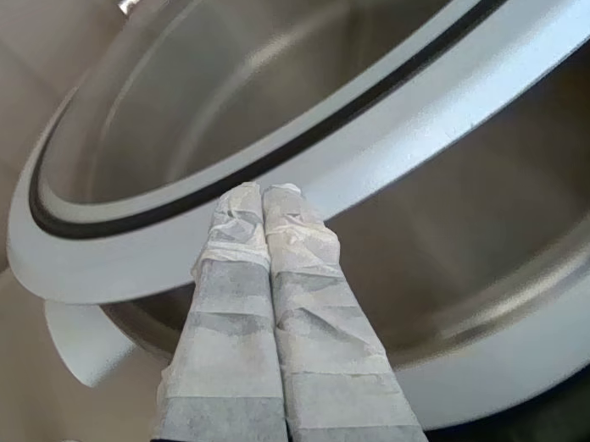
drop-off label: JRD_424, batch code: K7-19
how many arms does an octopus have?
An octopus has eight arms.
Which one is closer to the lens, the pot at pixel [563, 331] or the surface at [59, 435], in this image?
The pot at pixel [563, 331], I think.
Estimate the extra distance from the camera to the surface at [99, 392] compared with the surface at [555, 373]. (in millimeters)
Something like 139 mm.
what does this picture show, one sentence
A close-up of a gripper's two taped fingers at the silver rim of a large, rounded metallic container.
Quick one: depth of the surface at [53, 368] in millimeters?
Around 415 mm.
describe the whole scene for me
Two gripper fingers wrapped in pale, wrinkled tape reach toward a big rounded container with a shiny metallic interior. A pale silver rim with a dark ring running along it crosses the view, and a light-coloured tab sticks out at the left. The surface behind it on the left is a plain beige-grey.
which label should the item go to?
JRD_424
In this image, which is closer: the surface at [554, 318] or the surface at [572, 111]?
Going with the surface at [554, 318].
